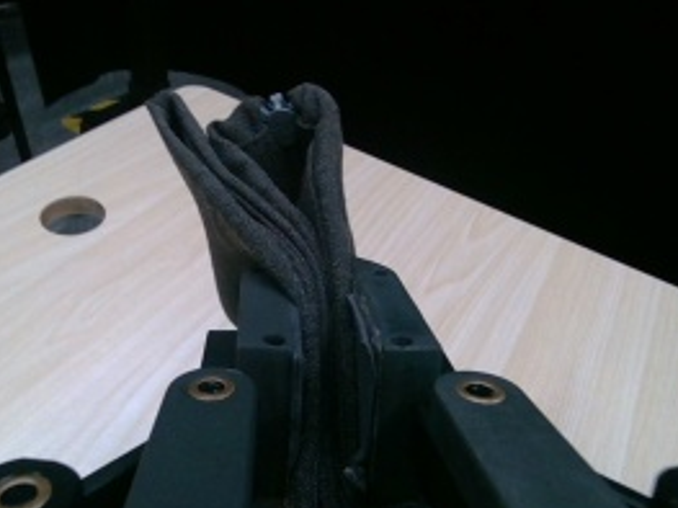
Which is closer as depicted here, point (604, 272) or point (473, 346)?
point (473, 346)

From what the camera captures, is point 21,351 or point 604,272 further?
point 604,272

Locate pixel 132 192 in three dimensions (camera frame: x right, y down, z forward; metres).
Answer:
(-0.173, -0.052, 0.451)

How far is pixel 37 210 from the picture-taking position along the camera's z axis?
0.414 metres

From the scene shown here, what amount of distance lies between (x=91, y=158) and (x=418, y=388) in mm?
472

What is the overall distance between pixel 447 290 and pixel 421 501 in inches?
14.21

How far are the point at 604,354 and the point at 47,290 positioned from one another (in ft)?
1.274

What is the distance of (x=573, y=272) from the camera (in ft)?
1.568

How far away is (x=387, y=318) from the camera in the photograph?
3.50 inches

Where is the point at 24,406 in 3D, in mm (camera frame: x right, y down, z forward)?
(-177, 86, 292)

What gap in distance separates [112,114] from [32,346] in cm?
147.2

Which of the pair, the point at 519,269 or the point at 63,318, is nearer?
the point at 63,318

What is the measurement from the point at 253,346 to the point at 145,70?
65.62 inches

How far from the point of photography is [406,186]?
0.530 metres

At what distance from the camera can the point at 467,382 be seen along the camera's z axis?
0.254ft

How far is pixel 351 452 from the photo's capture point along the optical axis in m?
0.088

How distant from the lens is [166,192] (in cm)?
45.9

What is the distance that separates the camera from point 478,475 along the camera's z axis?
0.202 ft

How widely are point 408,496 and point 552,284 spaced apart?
1.331 feet

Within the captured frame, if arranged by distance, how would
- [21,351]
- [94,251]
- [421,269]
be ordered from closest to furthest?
[21,351] → [94,251] → [421,269]

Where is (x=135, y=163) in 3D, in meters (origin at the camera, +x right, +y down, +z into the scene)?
(-0.182, -0.081, 0.483)

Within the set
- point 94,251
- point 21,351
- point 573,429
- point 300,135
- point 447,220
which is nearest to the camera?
point 300,135

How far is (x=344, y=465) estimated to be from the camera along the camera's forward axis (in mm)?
89
